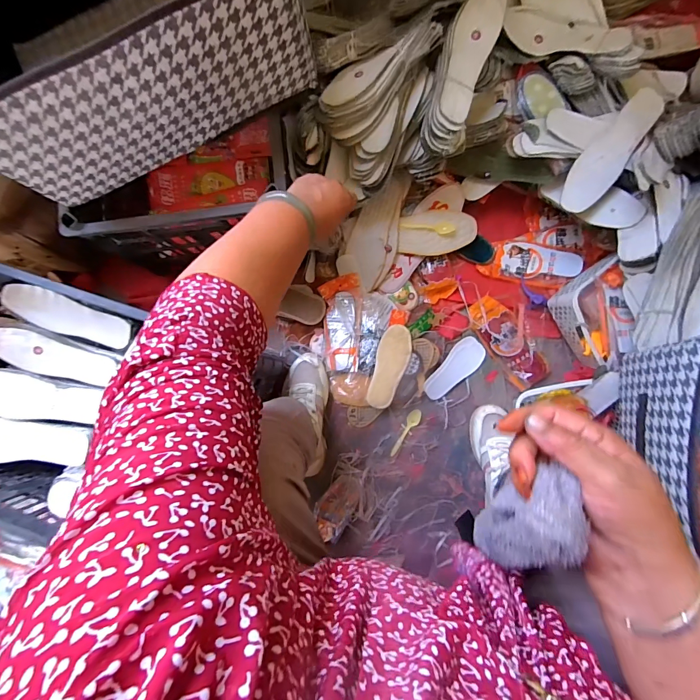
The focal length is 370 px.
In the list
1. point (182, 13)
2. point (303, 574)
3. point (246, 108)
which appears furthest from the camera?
point (246, 108)

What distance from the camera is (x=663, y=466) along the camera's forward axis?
462mm

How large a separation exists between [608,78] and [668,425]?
1.954ft

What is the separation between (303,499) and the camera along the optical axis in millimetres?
386

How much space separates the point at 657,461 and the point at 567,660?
35.5 cm

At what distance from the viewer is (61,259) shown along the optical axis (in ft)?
2.299

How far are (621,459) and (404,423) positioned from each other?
1.745ft

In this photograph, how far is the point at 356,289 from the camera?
0.744 metres

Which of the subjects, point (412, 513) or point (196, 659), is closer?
point (196, 659)

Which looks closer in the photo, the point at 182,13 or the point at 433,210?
the point at 182,13

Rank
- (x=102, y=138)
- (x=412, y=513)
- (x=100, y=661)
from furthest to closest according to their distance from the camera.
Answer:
(x=412, y=513), (x=102, y=138), (x=100, y=661)

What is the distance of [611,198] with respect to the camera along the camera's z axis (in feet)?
2.141

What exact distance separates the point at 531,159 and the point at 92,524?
0.786 metres

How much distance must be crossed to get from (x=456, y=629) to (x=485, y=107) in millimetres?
810

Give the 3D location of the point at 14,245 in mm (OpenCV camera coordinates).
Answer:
(-583, -182, 638)

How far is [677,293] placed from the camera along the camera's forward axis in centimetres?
58.5

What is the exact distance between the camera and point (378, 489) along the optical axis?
739 millimetres

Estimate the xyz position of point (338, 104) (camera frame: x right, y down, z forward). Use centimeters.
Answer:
(-1.8, -38.8, 58.1)

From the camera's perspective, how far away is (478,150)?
2.295 ft

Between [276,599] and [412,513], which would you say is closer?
[276,599]

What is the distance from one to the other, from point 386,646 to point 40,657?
162mm

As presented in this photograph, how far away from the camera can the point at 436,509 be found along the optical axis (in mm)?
737

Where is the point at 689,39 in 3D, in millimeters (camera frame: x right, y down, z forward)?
(654, -599, 706)
